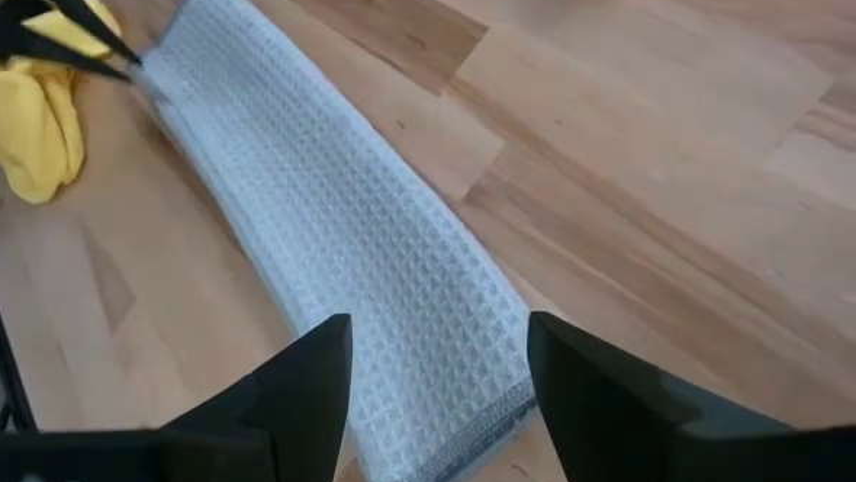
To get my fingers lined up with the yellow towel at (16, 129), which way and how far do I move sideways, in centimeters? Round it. left by 33cm
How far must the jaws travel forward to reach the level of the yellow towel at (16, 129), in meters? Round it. 0.30m
